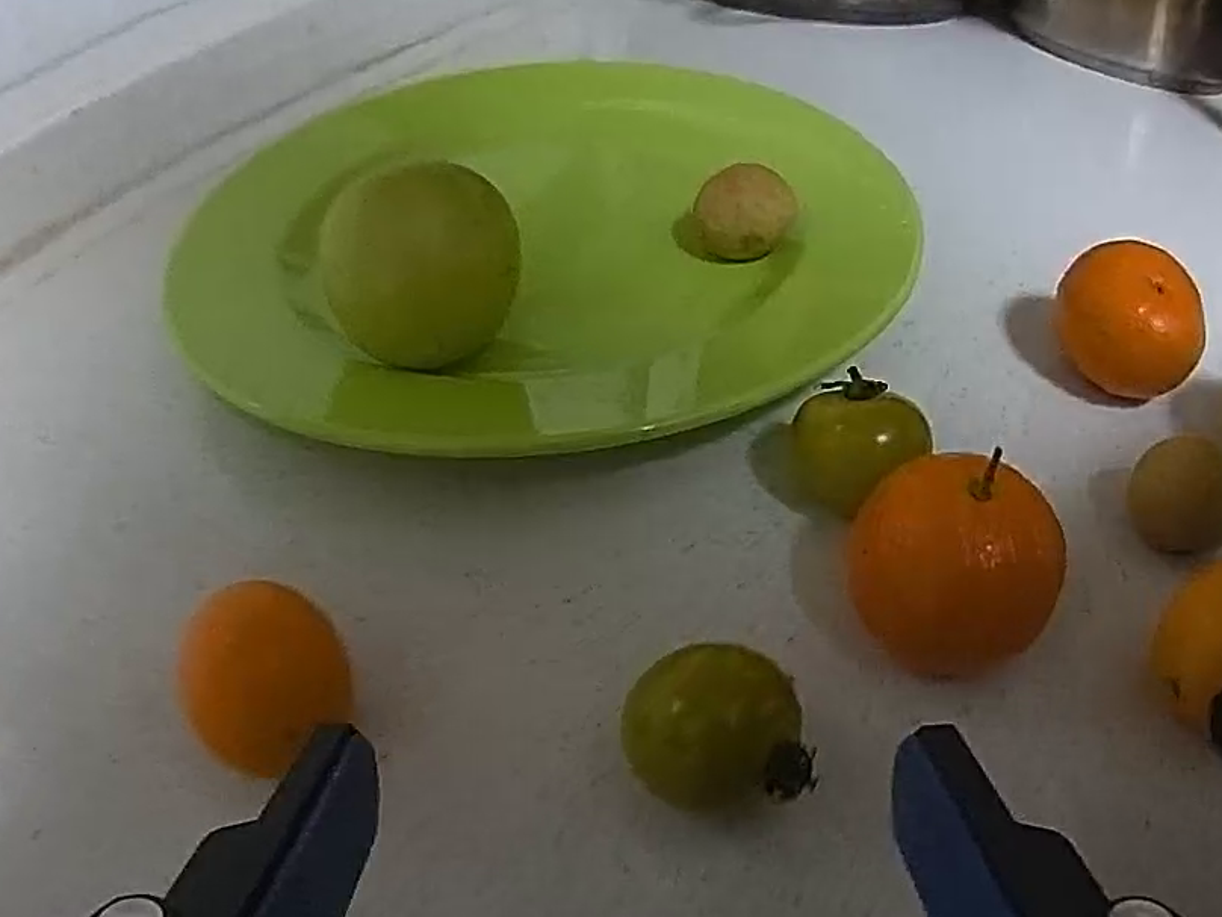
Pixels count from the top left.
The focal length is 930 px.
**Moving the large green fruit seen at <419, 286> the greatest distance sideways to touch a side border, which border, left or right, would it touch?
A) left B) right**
B

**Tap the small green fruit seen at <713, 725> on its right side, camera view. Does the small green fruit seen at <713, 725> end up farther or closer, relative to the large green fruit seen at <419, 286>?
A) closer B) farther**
A

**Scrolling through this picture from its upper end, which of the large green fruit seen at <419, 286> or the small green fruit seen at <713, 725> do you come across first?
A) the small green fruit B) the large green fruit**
B

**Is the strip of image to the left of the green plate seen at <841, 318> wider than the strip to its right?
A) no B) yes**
B

